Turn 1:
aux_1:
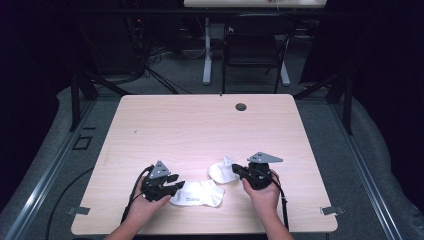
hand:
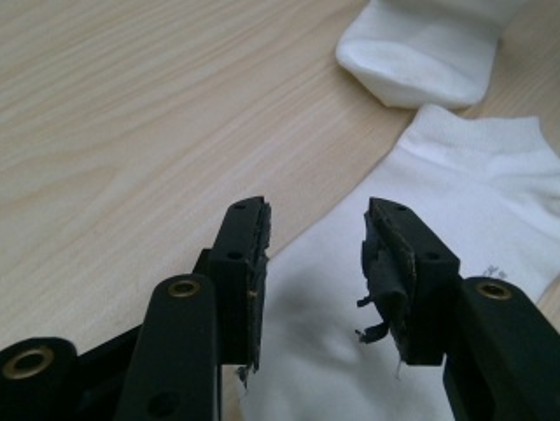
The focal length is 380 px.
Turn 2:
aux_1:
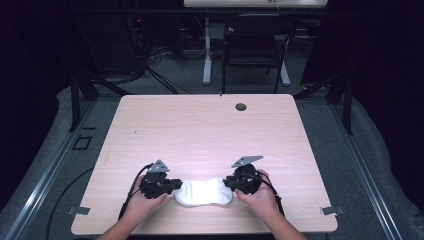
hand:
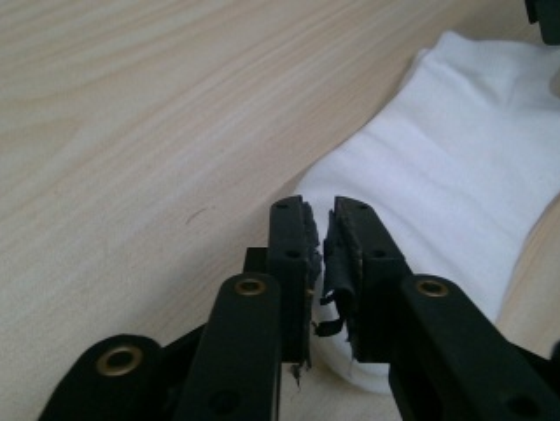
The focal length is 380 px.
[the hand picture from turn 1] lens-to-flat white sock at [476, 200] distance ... 6.5 inches.
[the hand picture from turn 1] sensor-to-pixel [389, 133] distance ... 7.2 inches.
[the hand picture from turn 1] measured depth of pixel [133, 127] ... 6.8 inches.
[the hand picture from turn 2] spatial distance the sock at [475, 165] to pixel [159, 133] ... 5.4 inches.
